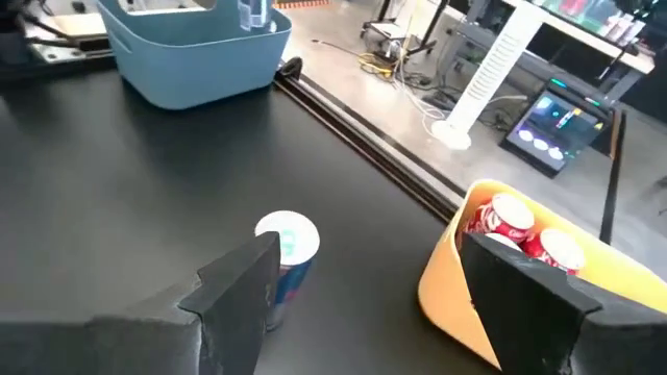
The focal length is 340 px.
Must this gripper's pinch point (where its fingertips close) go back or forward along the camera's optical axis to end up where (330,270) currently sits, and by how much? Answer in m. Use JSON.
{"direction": "forward", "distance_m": 0.315}

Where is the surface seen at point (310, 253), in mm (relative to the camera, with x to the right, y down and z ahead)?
(-23, 51, 270)

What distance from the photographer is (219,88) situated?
1.822ft

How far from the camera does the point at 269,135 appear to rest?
568mm

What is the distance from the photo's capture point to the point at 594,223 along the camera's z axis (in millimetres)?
2223

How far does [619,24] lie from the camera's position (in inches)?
83.56

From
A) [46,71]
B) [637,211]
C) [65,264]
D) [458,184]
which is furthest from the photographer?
[637,211]

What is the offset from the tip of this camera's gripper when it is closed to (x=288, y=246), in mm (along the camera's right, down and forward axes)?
(-50, 27, 161)

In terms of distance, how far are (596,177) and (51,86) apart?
329.0cm

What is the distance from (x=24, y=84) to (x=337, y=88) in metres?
2.064

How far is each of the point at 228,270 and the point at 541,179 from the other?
274.5 cm

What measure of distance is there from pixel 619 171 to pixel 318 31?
2.860m

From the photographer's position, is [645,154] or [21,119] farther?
[645,154]

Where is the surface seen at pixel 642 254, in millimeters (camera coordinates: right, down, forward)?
(1920, 415, 2123)

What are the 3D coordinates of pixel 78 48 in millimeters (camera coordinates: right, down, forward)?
(-422, -228, 545)

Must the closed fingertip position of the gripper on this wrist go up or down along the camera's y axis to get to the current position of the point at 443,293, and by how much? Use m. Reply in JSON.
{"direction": "down", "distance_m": 0.097}

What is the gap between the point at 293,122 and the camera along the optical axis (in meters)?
0.614

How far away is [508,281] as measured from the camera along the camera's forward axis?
8.1cm

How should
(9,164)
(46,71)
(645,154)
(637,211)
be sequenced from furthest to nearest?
(645,154)
(637,211)
(46,71)
(9,164)

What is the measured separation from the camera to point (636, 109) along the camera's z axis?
3.759 meters

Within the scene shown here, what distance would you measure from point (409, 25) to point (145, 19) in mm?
3197

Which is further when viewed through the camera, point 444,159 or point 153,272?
point 444,159

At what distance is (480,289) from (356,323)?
318 millimetres

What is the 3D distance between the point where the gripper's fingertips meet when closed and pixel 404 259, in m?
0.380

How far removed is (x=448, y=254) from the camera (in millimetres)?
361

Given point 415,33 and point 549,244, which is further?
point 415,33

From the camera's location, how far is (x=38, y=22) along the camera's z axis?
0.526 m
